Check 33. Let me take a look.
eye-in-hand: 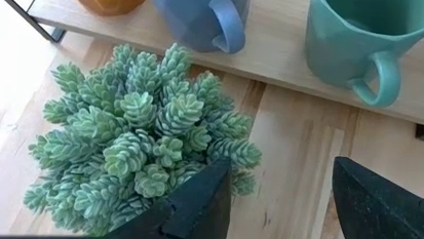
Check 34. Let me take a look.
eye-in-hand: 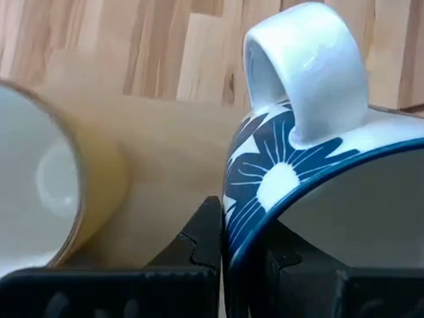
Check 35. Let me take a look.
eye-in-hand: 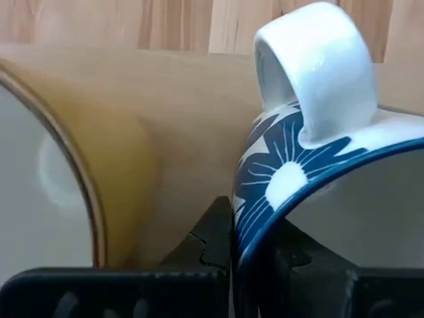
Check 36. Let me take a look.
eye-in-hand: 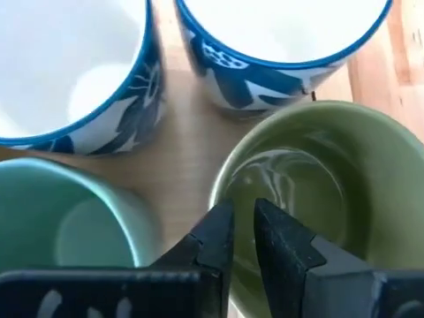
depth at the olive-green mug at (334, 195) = 184mm
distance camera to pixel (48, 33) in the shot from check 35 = 214mm
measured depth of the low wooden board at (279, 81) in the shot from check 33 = 291mm
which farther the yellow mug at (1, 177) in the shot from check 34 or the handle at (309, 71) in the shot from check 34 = the yellow mug
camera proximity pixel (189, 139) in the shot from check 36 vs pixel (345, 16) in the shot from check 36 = pixel (345, 16) in the shot from check 36
